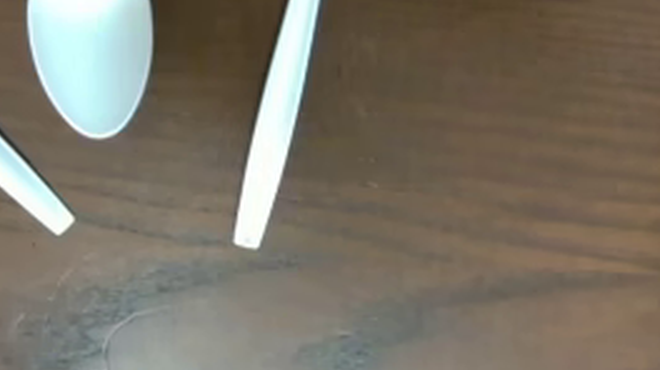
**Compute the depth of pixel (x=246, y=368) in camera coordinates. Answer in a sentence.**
Its depth is about 10.2 inches.

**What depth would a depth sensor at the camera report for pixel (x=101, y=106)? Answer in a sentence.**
Its depth is about 9.5 inches.

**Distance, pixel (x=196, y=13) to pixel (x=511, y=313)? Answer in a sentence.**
They're about 5.4 inches apart.

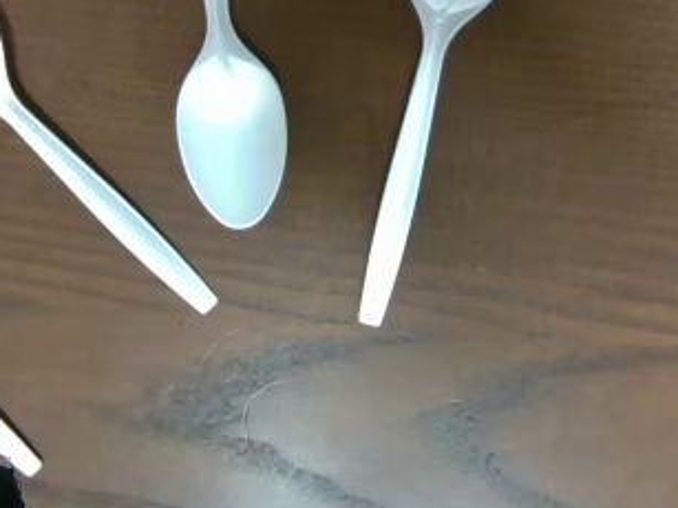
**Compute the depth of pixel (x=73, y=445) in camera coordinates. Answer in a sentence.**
Its depth is about 10.4 inches.

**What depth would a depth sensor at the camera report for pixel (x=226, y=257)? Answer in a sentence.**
Its depth is about 10.1 inches.

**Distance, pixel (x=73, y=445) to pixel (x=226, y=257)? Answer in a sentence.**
They're about 3.5 inches apart.

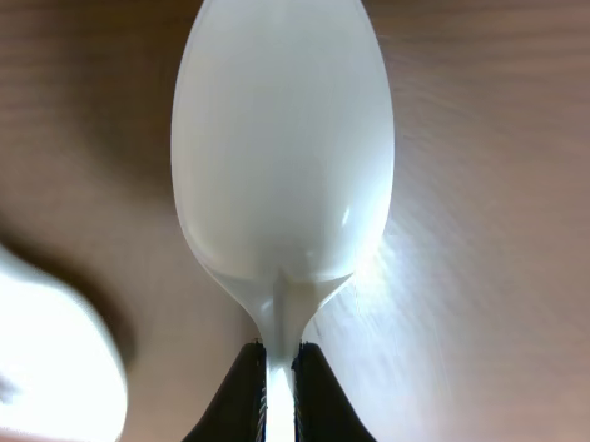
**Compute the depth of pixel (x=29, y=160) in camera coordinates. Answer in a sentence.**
Its depth is about 3.5 inches.

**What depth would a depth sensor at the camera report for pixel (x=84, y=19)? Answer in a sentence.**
Its depth is about 2.9 inches.

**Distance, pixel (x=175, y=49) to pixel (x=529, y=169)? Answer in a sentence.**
They're about 3.2 inches apart.

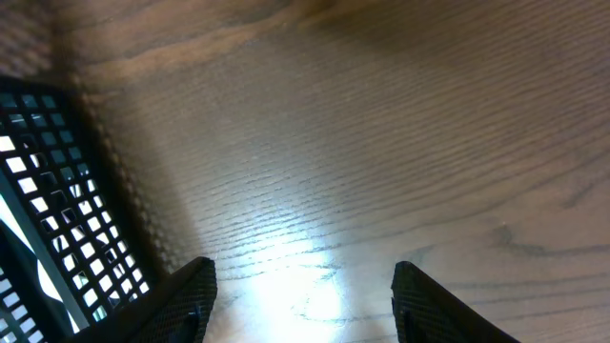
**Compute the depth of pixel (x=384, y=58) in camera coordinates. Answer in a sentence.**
Its depth is about 8.3 inches.

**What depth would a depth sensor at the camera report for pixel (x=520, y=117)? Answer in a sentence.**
Its depth is about 8.4 inches.

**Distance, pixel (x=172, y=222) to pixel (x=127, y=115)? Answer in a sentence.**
They're about 3.4 inches apart.

